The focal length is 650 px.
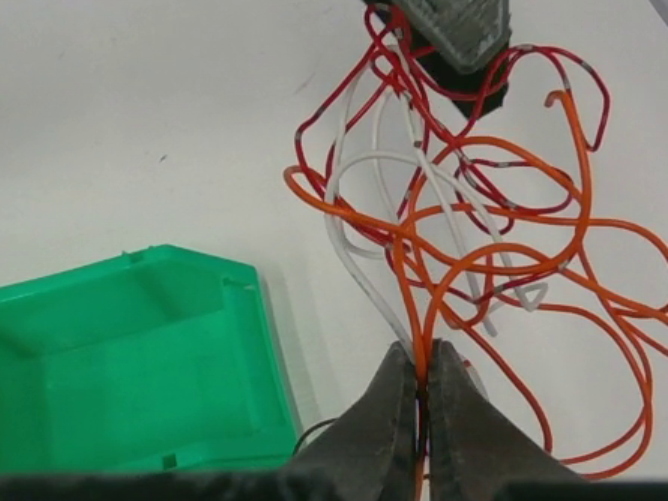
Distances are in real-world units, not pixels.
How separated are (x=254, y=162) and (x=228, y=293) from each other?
0.13 metres

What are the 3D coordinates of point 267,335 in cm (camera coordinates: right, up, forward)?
(-3.7, -5.1, 39.1)

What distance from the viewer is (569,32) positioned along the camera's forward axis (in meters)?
0.53

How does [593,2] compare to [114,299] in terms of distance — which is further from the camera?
[593,2]

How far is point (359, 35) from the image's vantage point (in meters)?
0.54

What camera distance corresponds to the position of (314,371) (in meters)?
0.41

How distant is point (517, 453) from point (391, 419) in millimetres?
22

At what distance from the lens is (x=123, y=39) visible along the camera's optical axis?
0.55m

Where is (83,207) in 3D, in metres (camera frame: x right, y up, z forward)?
(-0.170, 0.029, 0.477)

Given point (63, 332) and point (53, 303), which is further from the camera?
point (63, 332)

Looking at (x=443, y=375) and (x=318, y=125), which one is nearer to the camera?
(x=443, y=375)

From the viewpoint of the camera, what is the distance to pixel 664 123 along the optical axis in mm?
482

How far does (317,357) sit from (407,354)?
28.6cm

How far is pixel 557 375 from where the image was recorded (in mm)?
397

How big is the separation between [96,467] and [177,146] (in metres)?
0.23

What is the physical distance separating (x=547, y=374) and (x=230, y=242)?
0.23 metres

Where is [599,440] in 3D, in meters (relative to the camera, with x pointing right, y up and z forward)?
(0.164, -0.118, 0.377)

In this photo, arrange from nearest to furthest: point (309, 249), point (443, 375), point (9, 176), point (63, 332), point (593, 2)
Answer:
1. point (443, 375)
2. point (63, 332)
3. point (309, 249)
4. point (9, 176)
5. point (593, 2)

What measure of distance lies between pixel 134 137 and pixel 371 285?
212mm

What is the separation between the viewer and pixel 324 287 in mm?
437

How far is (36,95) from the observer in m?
0.53

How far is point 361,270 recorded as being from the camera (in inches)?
17.35

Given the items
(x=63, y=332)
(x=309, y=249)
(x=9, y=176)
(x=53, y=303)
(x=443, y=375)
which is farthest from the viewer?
(x=9, y=176)
